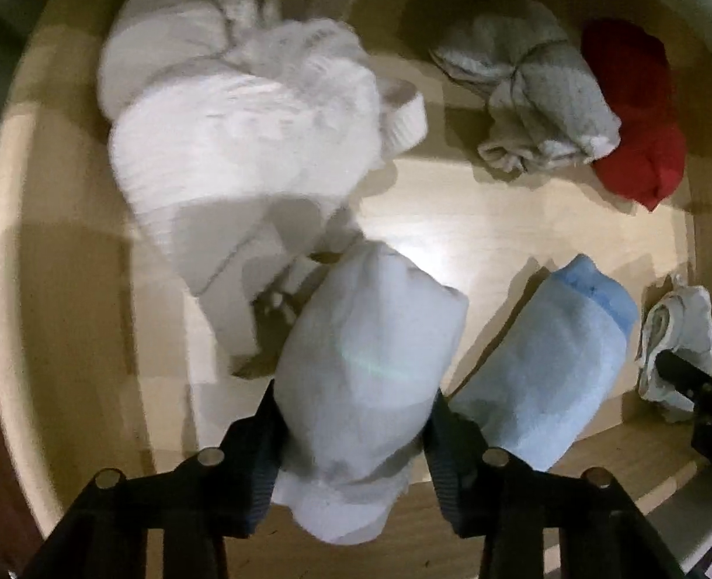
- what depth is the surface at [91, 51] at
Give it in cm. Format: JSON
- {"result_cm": 8.2}
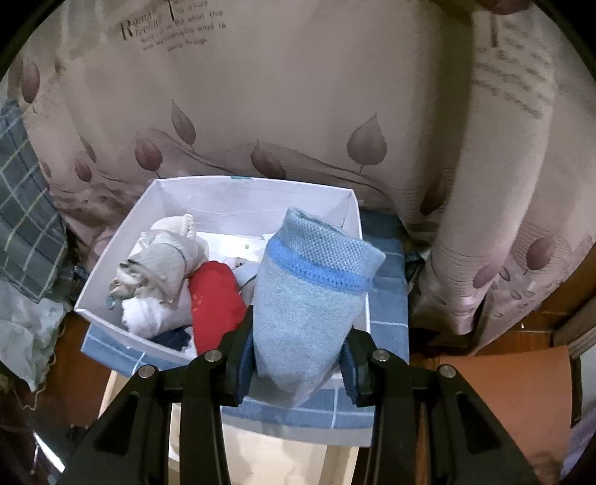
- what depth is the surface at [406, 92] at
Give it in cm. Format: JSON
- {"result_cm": 18.3}
